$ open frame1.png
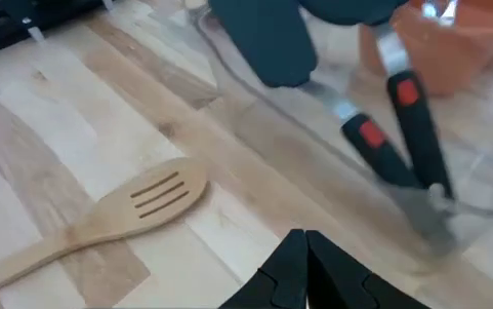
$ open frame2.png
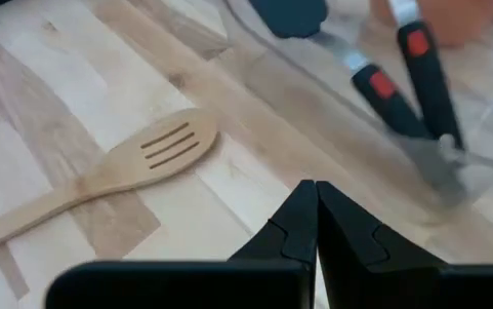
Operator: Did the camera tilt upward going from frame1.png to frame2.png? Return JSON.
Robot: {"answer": "no"}
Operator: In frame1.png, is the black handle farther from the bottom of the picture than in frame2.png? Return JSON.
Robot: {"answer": "no"}
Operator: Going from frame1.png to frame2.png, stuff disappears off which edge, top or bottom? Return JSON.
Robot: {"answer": "top"}
